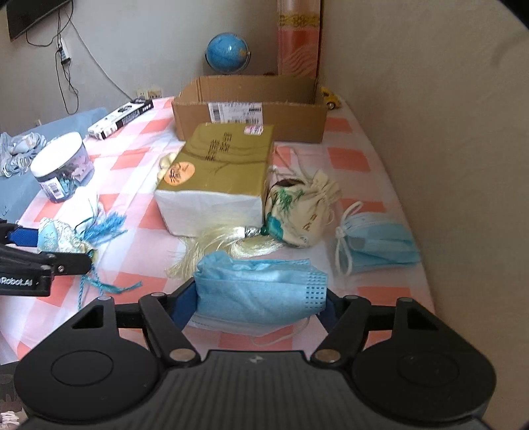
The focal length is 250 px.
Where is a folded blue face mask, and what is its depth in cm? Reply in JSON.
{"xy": [261, 288], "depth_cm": 11.7}
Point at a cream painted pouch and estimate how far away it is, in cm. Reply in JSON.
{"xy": [301, 208], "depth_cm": 22.8}
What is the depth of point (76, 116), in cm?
73.1
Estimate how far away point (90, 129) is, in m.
0.408
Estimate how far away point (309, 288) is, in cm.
11.3
